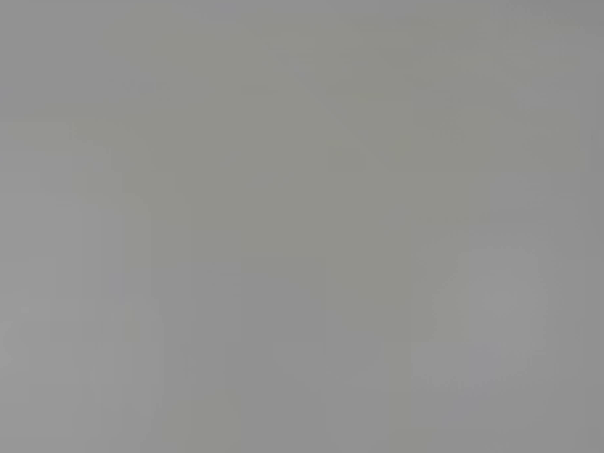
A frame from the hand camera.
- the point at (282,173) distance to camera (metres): 0.310
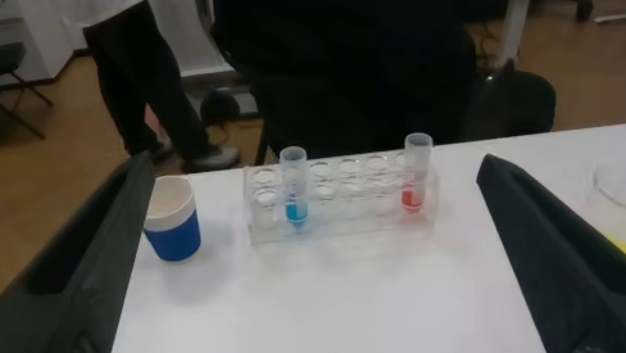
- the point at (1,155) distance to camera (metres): 2.043
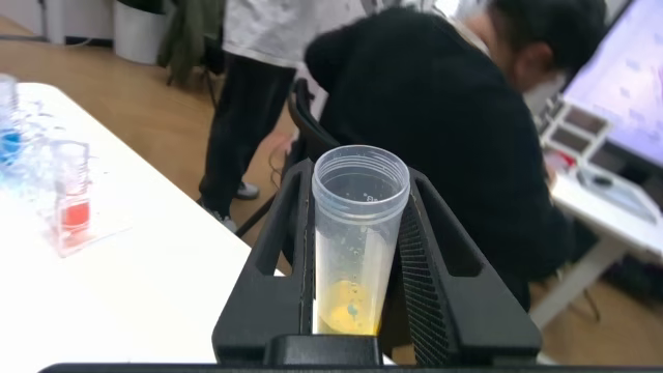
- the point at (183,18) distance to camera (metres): 2.296
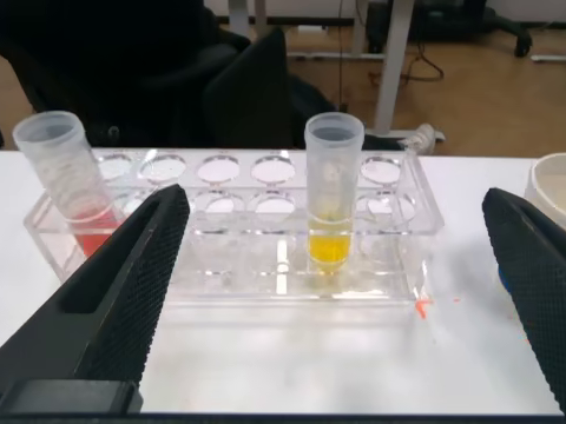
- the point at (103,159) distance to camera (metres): 0.270
